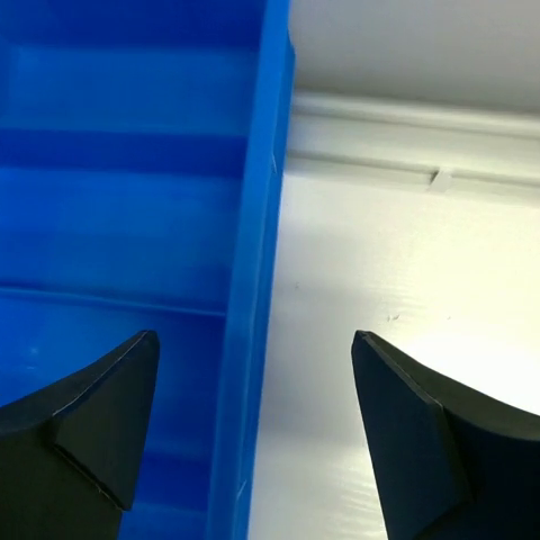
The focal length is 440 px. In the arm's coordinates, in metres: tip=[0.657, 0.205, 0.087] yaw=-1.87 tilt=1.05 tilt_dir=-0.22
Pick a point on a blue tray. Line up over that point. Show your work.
Blue tray: at (90, 145)
Spot straight below the gripper: (260, 341)
Error right in the picture: about -0.095 m
Error up in the picture: about 0.105 m
Picture right, in the arm's axes = (cos(yaw), sin(yaw)) = (cos(-1.87), sin(-1.87)) = (-0.295, -0.956)
Picture up, in the arm's axes = (-sin(yaw), cos(yaw)) = (0.956, -0.295)
Move = error right * picture right + error up * picture up = -0.095 * (-0.295, -0.956) + 0.105 * (0.956, -0.295) = (0.128, 0.060) m
Target = tip + move = (0.657, 0.205) + (0.128, 0.060) = (0.785, 0.265) m
Length of the move = sqrt(0.128^2 + 0.060^2) = 0.141 m
Already lined up (within 0.02 m)? 0.141 >= 0.02, so no
